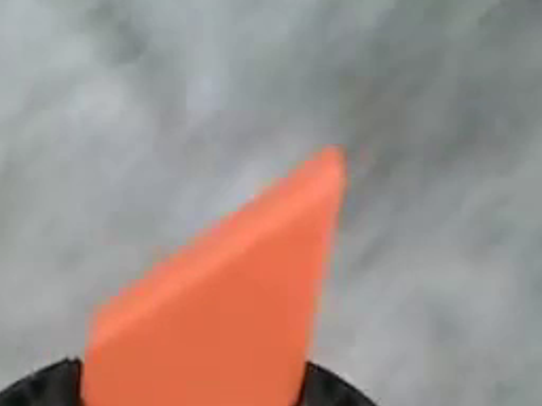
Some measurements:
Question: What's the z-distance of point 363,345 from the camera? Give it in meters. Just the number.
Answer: 0.182

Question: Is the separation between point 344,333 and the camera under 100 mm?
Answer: No.

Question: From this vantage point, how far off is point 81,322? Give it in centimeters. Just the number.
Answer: 17.8

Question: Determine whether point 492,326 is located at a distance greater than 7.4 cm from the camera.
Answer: Yes.

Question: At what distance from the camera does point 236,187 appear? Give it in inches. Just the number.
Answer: 6.4

